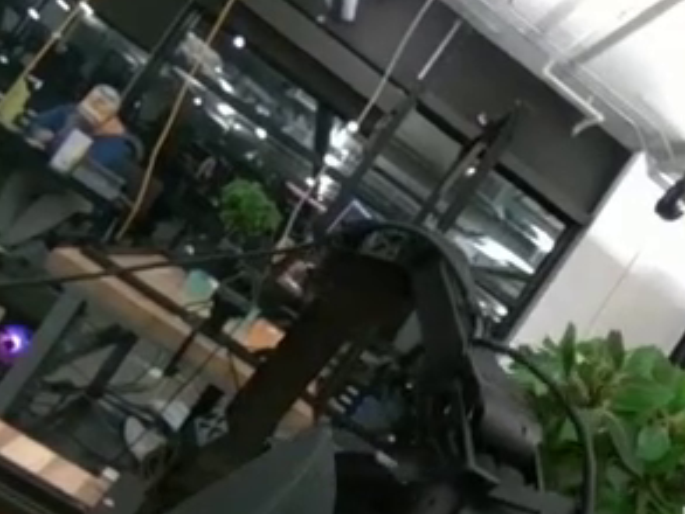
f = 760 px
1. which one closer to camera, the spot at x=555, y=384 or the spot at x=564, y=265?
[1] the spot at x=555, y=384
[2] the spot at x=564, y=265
1
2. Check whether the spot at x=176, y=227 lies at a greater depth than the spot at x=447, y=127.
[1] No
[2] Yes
1
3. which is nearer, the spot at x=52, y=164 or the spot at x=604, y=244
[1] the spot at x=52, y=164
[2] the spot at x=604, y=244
1
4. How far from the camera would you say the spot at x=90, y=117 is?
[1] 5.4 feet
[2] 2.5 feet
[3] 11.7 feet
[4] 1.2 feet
3
